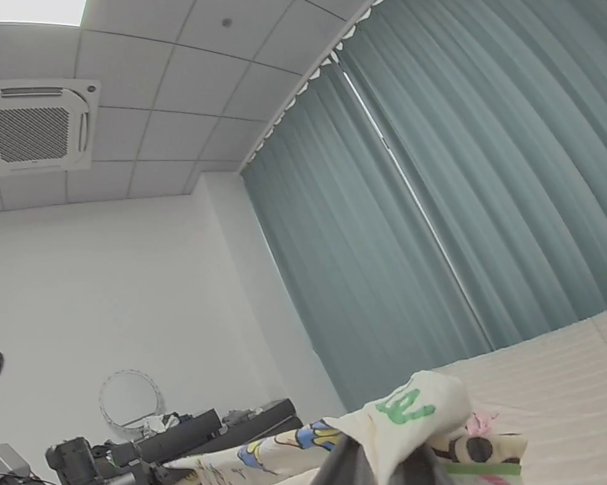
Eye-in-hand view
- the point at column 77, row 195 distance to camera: 281.9 cm
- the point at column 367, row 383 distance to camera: 261.3 cm
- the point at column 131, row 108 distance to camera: 227.3 cm
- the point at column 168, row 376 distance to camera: 262.7 cm
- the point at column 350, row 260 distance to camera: 257.0 cm
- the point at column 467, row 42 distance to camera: 161.2 cm
